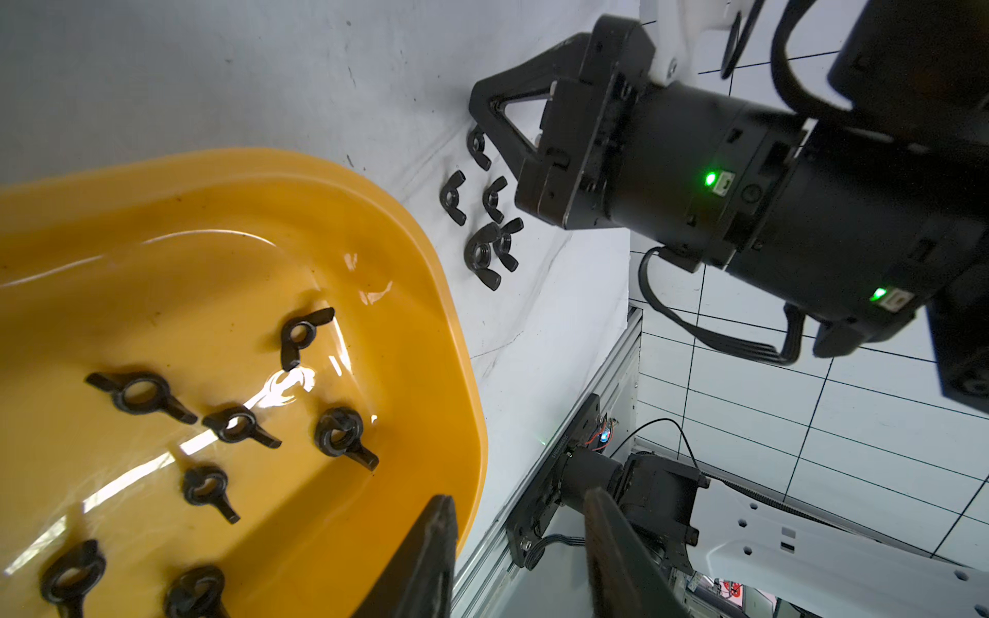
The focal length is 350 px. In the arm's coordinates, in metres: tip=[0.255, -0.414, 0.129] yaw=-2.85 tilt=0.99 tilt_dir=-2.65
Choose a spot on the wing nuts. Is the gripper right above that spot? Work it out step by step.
Wing nuts: at (140, 393)
Spot straight below the gripper: (312, 394)
Gap right in the picture ≈ -0.047 m
Gap up in the picture ≈ 0.024 m
Picture right, in the arm's axes = (cos(yaw), sin(yaw)) = (cos(-2.85), sin(-2.85)) = (-0.958, -0.287)
Picture up, in the arm's axes = (-sin(yaw), cos(yaw)) = (0.287, -0.958)
Move = gap right × picture right + gap up × picture up = -0.047 × (-0.958, -0.287) + 0.024 × (0.287, -0.958) = (0.052, -0.010) m
Target = tip + move = (0.255, -0.414) + (0.052, -0.010) = (0.307, -0.424) m
Distance to move = √(0.052² + (-0.010)²) = 0.053 m
Lined up (within 0.02 m)? 0.053 ≥ 0.02, so no
